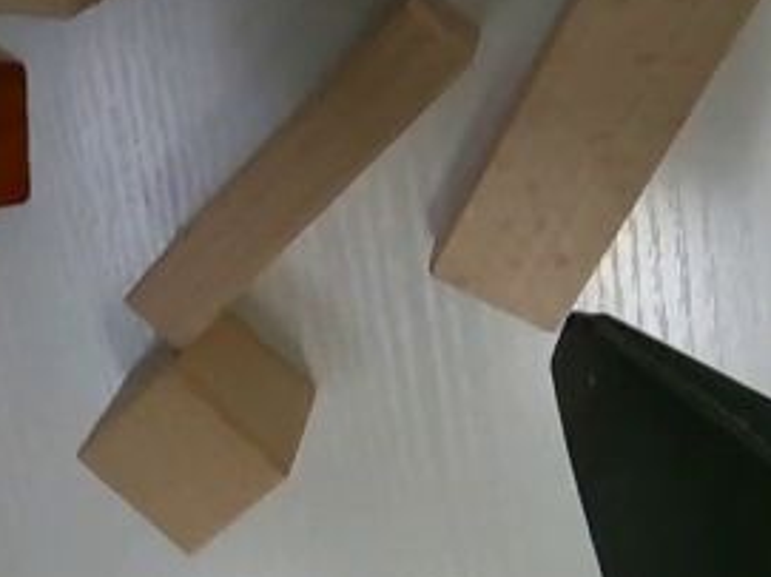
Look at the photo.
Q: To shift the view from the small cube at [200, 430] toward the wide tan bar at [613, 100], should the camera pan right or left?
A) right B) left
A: A)
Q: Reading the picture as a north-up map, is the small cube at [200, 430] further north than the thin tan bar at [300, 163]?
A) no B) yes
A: A)
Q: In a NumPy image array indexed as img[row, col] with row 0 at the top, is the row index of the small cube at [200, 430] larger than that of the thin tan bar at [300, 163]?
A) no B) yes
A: B)
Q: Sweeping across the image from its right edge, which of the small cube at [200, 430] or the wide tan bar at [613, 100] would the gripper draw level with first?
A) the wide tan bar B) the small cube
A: A)
